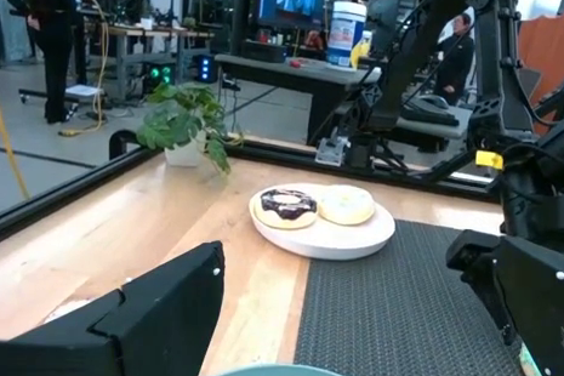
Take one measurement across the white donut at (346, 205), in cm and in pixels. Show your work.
Actual size ≈ 8.1 cm
Edges: (319, 205), (375, 205)
Size in pixels = 375 - 319 = 56 px
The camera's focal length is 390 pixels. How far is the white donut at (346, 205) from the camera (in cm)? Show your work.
Distance = focal length * actual size / size in pixels = 390 * 8.1 / 56 = 56.4 cm
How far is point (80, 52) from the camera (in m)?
3.882
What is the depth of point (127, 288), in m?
0.075
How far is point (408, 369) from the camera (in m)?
0.325
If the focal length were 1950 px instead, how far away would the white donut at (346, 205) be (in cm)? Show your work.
Distance = focal length * actual size / size in pixels = 1950 * 8.1 / 56 = 282.1 cm
